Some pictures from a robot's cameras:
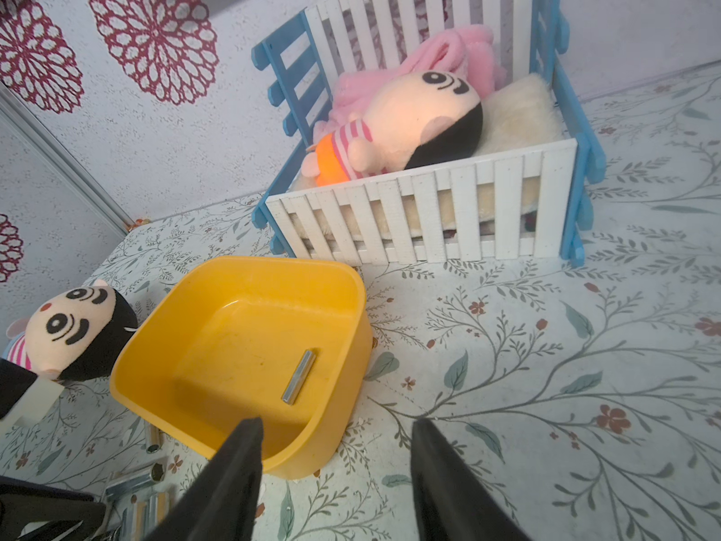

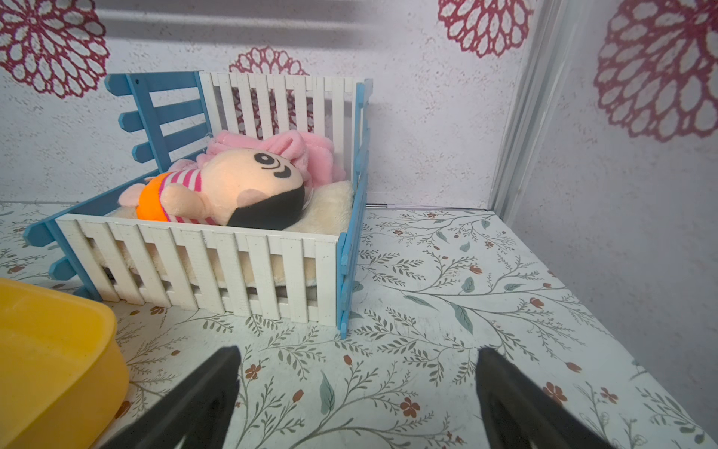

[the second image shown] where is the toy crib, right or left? left
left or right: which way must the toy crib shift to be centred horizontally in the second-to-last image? left
